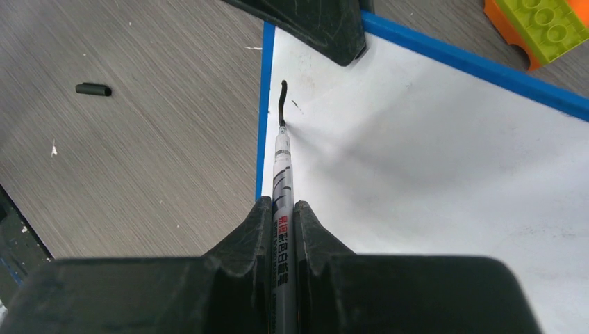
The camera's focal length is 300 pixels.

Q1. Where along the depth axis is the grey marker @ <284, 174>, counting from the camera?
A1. 14.7 cm.

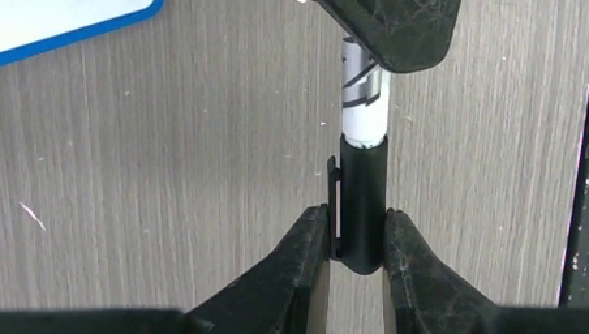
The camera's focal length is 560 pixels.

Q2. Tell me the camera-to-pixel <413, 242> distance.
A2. 11.2 cm.

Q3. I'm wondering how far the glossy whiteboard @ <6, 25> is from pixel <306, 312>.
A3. 26.5 cm.

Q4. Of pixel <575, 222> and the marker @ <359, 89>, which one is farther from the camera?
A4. Pixel <575, 222>.

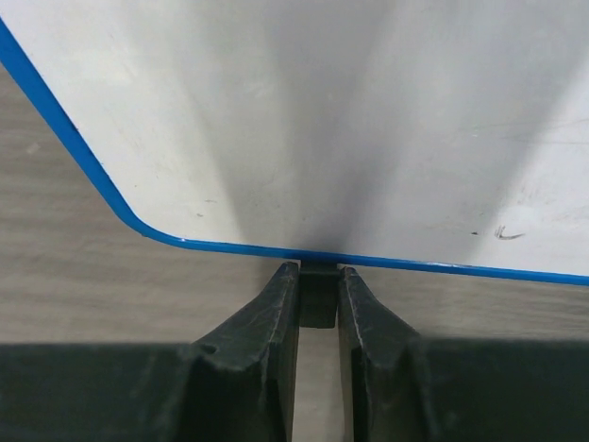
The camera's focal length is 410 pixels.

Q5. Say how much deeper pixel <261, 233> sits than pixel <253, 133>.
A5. 3.7 cm.

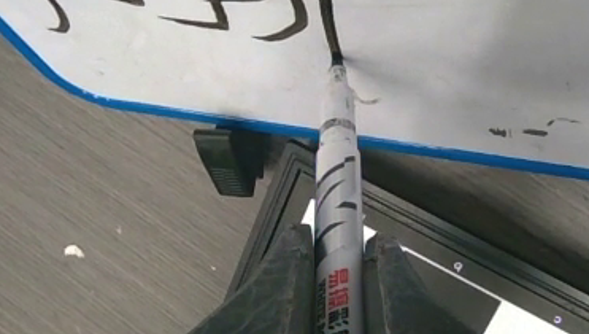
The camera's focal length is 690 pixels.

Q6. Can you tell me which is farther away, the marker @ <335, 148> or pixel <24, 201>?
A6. Pixel <24, 201>.

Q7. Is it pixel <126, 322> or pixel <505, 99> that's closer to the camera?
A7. Pixel <505, 99>.

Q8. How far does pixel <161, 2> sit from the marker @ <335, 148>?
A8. 6.6 cm.

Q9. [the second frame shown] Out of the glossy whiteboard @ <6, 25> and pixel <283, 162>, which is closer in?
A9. The glossy whiteboard @ <6, 25>.

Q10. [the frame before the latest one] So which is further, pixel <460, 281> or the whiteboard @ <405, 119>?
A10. Pixel <460, 281>.

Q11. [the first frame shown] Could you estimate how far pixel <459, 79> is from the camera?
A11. 11.2 cm.

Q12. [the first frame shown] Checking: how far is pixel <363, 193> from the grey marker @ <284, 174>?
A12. 8.1 cm.

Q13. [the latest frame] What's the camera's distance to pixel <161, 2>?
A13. 18.2 cm.

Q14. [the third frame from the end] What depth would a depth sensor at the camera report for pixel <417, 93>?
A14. 36.1 cm.

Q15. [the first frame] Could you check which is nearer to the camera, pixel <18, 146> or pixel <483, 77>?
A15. Pixel <483, 77>.

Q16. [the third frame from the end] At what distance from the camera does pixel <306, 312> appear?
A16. 8.4 cm.

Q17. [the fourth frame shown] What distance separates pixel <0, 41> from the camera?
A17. 29.7 cm.

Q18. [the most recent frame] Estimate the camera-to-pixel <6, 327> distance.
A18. 33.3 cm.

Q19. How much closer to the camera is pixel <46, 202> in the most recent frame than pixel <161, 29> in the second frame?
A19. 6.7 cm.

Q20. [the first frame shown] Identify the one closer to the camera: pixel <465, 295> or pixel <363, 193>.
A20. Pixel <465, 295>.

